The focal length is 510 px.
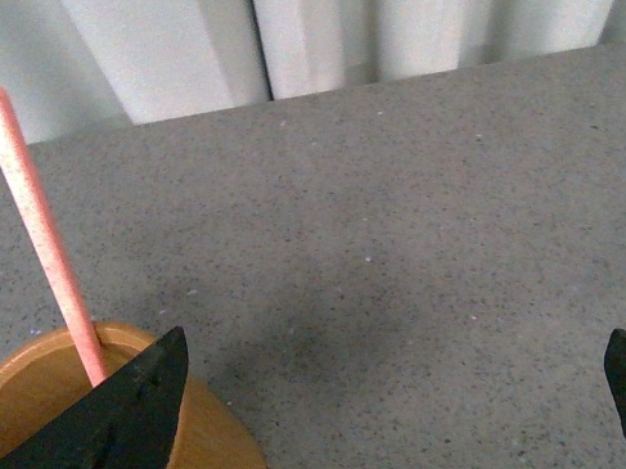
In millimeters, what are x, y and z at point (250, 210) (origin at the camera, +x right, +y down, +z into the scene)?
(-46, -18, 385)

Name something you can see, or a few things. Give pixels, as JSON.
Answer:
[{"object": "holder", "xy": [217, 465]}]

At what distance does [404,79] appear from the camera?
450mm

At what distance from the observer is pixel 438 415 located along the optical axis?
0.28 meters

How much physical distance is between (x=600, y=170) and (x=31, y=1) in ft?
1.47

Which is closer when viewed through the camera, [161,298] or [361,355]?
[361,355]

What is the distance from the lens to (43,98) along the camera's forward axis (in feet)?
1.46

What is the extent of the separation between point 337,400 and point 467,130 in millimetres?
238

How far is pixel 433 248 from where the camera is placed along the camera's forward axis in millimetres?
347

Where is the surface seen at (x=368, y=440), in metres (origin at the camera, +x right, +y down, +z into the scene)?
(0.031, 0.114, 0.282)

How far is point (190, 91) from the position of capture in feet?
1.42

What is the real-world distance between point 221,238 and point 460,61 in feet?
0.92

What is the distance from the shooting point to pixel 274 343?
12.64 inches

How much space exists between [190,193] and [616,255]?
309 mm

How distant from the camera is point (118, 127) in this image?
19.38 inches

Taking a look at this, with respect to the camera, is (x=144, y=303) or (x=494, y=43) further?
(x=494, y=43)

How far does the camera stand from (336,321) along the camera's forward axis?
0.33 metres

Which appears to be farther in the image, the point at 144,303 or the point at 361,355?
the point at 144,303
